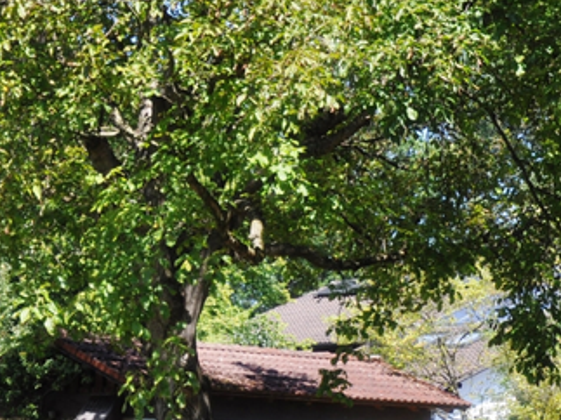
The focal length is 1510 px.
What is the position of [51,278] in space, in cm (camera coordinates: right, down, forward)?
(-202, 61, 1348)

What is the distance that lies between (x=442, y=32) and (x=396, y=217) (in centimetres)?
393

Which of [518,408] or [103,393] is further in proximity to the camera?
[518,408]

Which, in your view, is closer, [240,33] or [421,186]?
[240,33]

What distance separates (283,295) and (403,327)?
26.5 meters

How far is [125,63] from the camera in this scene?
14.1 m

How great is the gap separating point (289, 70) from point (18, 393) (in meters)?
13.0

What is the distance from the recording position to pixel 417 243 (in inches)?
678

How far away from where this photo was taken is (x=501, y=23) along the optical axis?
14835 millimetres

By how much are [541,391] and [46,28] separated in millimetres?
24463

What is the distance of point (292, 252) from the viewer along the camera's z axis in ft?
60.4

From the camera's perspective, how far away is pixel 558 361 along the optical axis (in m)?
35.8

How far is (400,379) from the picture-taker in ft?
93.3

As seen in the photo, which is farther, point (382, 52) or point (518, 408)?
point (518, 408)

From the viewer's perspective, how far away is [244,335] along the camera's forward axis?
47438mm

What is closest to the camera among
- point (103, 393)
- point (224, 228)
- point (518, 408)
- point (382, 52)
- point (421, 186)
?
point (382, 52)

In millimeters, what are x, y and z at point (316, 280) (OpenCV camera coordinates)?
(535, 1030, 22155)

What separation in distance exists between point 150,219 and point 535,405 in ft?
78.5

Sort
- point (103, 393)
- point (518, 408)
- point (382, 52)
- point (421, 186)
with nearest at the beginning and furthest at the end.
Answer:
point (382, 52)
point (421, 186)
point (103, 393)
point (518, 408)

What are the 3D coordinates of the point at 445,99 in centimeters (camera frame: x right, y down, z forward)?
(155, -104, 1428)

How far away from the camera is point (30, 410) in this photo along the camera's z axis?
79.5 feet

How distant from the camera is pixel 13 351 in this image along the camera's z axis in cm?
2352

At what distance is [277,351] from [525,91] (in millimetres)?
12989
